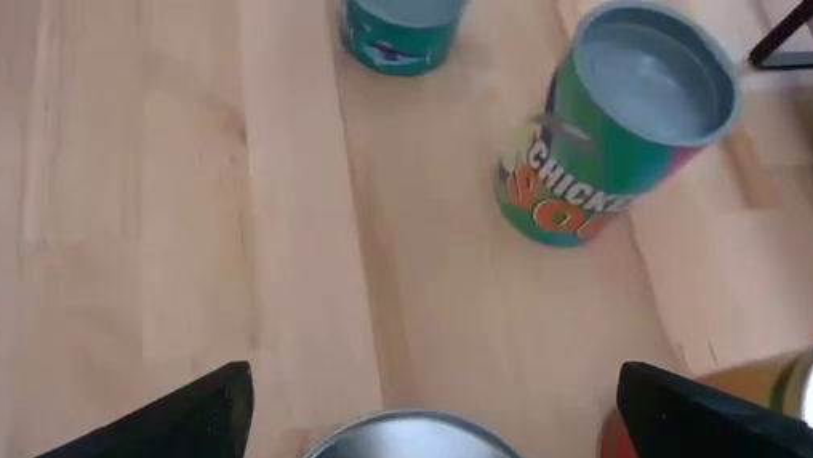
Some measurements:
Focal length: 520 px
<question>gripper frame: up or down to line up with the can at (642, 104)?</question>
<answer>Go up.</answer>
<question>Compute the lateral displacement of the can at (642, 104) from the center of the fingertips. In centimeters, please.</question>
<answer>Just about 7.7 cm to the right.</answer>
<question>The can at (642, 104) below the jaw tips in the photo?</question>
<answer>No.</answer>
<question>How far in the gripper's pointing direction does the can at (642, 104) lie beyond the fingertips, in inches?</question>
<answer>3.9 in more.</answer>
